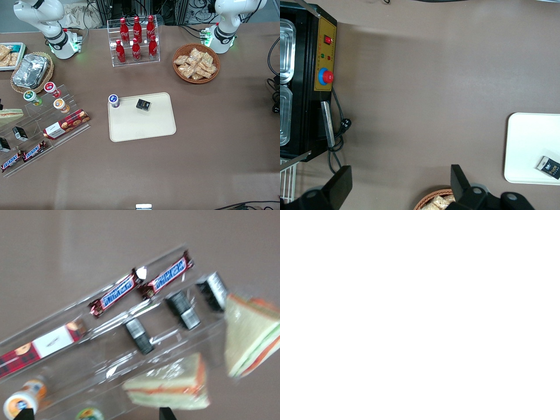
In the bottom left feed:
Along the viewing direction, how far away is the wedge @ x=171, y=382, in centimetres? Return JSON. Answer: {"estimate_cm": 32.9}
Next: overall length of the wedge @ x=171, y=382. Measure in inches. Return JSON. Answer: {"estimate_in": 5.2}
